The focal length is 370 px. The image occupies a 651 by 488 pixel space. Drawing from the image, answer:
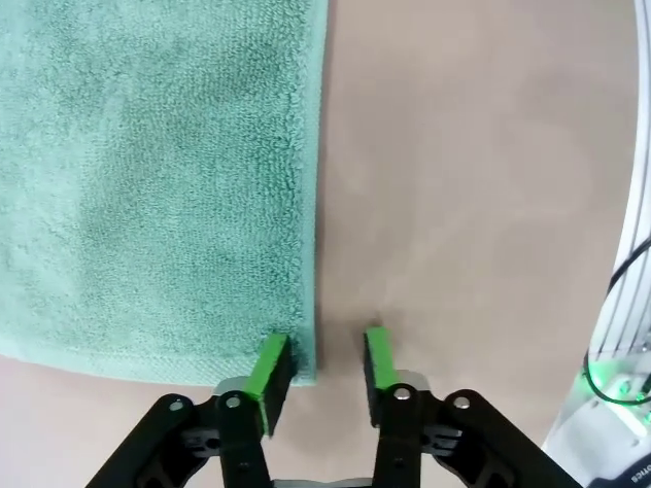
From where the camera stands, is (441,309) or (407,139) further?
(441,309)

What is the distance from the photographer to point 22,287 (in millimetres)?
148

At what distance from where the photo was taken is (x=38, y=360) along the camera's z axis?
162mm

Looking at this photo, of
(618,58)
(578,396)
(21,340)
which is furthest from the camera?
(578,396)

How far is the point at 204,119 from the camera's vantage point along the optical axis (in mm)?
127

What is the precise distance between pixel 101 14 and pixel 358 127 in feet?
0.378

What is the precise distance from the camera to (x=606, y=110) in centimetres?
12.4

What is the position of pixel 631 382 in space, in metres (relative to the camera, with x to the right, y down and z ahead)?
(0.364, 0.162, 0.313)

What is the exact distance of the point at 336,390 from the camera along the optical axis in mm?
164

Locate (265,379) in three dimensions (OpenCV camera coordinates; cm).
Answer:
(-2.0, 4.4, 11.6)

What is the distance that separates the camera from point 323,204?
138 mm

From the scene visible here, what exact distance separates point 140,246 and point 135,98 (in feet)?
0.196

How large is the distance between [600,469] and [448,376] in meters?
0.310

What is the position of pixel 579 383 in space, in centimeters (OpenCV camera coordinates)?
(29.1, 15.8, 33.7)

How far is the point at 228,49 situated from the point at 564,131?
13.6cm

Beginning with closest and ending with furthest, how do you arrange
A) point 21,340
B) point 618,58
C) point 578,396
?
point 618,58 → point 21,340 → point 578,396

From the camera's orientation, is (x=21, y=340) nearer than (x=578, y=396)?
Yes

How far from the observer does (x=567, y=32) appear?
0.376 ft

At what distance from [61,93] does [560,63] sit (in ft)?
0.679

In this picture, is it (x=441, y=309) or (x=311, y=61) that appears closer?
(x=311, y=61)

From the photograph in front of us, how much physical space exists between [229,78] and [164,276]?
8.3 cm

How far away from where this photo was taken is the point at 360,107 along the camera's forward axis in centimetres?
12.7

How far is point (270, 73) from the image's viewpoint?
0.122 meters
